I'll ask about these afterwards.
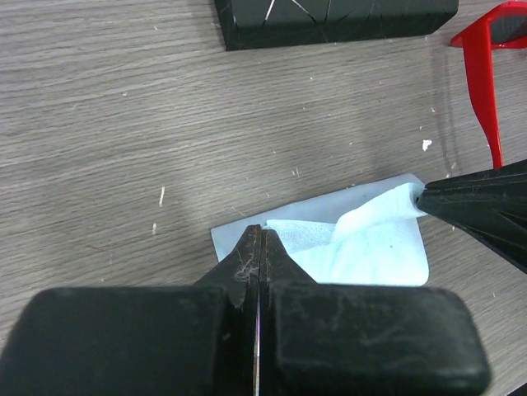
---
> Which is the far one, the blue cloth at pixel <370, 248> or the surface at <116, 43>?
The blue cloth at pixel <370, 248>, it's more distant.
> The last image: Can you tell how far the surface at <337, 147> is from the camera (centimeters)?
Depth: 20.6 centimeters.
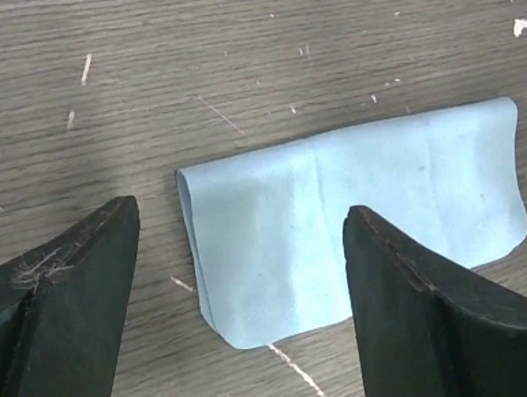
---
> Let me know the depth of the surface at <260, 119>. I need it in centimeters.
It's about 19.0 centimeters away.
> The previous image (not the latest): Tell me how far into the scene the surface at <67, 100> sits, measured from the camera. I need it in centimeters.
16.1 centimeters from the camera.
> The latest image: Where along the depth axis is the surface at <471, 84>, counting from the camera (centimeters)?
Roughly 22.1 centimeters from the viewpoint.
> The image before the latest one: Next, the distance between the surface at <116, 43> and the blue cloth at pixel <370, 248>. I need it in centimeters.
Close to 19.0 centimeters.
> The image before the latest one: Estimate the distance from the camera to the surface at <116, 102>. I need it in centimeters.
Maybe 16.8 centimeters.
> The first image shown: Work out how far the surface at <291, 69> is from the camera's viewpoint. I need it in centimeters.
Somewhere near 20.2 centimeters.
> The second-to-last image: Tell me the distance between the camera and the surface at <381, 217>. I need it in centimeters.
The depth is 18.0 centimeters.
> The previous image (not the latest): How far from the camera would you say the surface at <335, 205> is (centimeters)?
Maybe 19.4 centimeters.
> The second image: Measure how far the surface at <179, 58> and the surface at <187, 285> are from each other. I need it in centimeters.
About 7.7 centimeters, straight-line.
